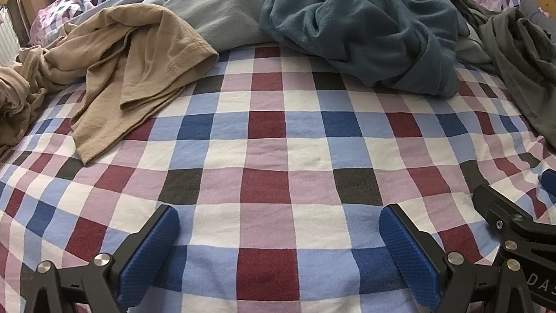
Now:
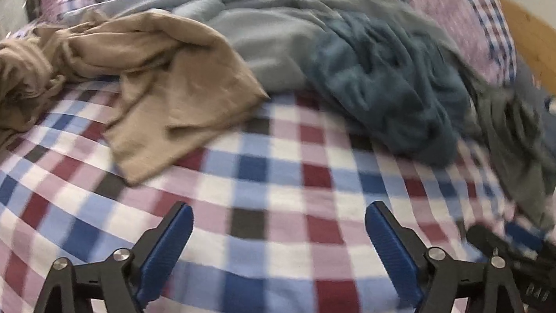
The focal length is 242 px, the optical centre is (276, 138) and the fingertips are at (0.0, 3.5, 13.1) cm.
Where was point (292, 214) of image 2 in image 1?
[230, 169]
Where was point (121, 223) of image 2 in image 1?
[70, 198]
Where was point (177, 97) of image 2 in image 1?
[130, 76]
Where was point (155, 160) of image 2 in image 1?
[108, 138]
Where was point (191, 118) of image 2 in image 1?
[142, 91]
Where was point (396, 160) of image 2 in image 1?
[377, 95]
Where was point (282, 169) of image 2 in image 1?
[227, 122]
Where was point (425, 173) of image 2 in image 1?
[419, 106]
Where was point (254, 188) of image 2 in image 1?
[193, 147]
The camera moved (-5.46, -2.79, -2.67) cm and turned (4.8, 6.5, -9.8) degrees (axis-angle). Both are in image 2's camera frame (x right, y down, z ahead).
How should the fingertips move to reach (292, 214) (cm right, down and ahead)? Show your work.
In image 1: (230, 169)
Lens distortion: small
Without the rotation = (230, 169) rotated by (-4.8, -6.5, 9.8) degrees = (193, 180)
Parallax in x = 193 - 292 = -99 px
Pixels from centre = 193 - 276 = -83 px
Depth = (focal length * move right - pixels from centre * move ahead) / parallax = (242 * (-5.46) - (-83) * (-2.67)) / (-99) = (-1321.32 - 221.61) / (-99) = -1542.93 / (-99) = 15.6 cm
Right of the camera = (x - centre x) * depth / focal length = (292 - 276) * 15.6 / 242 = 1.0 cm
Down from the camera = (y - centre y) * depth / focal length = (214 - 138) * 15.6 / 242 = 4.9 cm
From the fingertips = (right, down, depth) - fingertips = (1.0, 4.9, 15.6) - (0.0, 3.5, 13.1) = (1.0, 1.4, 2.5) cm
Would closing now pinch that exact spot? no
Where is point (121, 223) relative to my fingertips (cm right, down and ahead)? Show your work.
In image 1: (70, 198)
Lens distortion: too large to triangulate
Depth by eye ≈ 11.8 cm
Right of the camera ≈ -9.4 cm
Down from the camera ≈ 5.1 cm
From the fingertips = (right, down, depth) - fingertips = (-9.4, 5.1, 11.8) - (0.0, 3.5, 13.1) = (-9.4, 1.6, -1.3) cm
Would closing now pinch that exact spot? no
